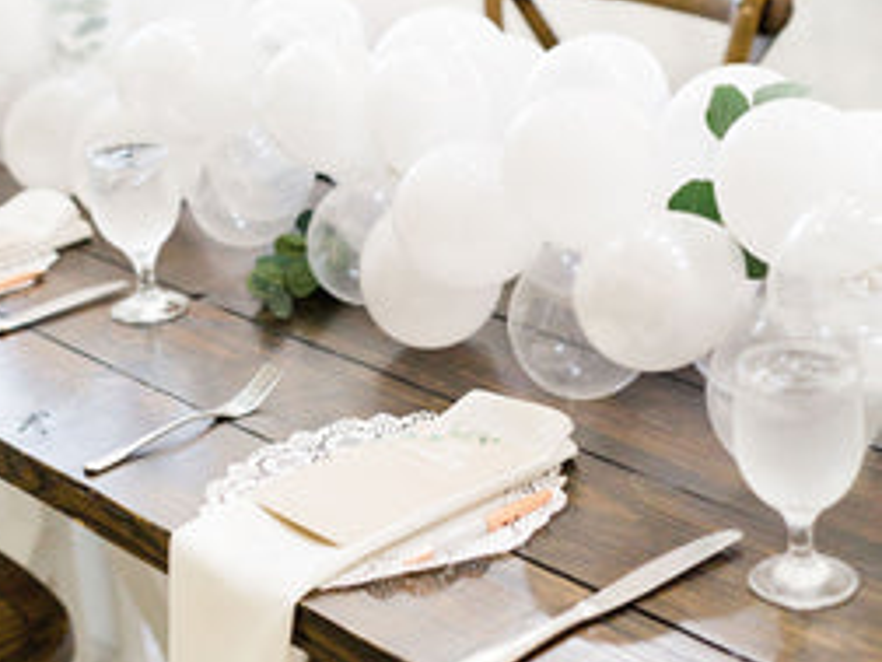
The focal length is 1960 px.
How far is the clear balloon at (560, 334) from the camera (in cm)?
138.3
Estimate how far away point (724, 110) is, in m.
1.442
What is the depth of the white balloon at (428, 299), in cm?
146.4
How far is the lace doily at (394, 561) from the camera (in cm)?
126.3
